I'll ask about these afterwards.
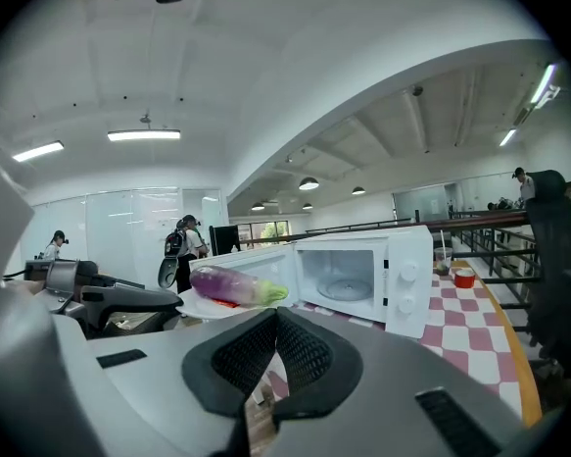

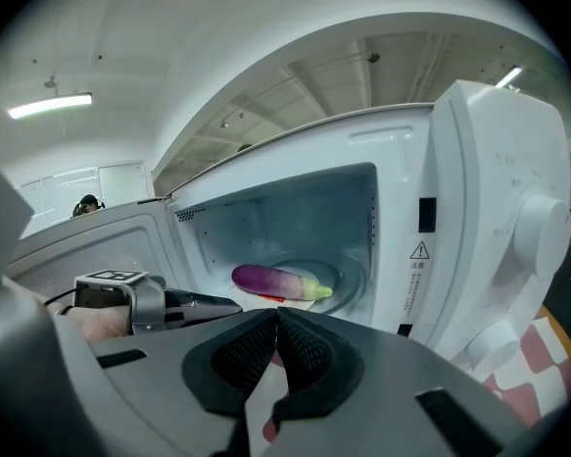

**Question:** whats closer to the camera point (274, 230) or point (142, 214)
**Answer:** Point (142, 214).

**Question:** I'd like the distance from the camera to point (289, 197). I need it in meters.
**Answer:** Roughly 0.39 m.

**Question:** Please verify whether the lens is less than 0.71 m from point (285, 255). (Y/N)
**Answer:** Y.

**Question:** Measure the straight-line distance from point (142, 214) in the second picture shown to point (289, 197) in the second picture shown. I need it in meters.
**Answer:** Roughly 0.33 m.

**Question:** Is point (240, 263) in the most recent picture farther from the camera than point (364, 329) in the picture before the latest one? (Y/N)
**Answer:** Y.

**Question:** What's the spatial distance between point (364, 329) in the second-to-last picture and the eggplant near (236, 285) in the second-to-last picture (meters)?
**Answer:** Roughly 0.14 m.

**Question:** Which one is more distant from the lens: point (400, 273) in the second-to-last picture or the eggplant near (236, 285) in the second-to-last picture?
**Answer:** Point (400, 273) in the second-to-last picture.

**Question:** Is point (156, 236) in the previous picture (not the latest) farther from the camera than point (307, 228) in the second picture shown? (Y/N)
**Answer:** Y.

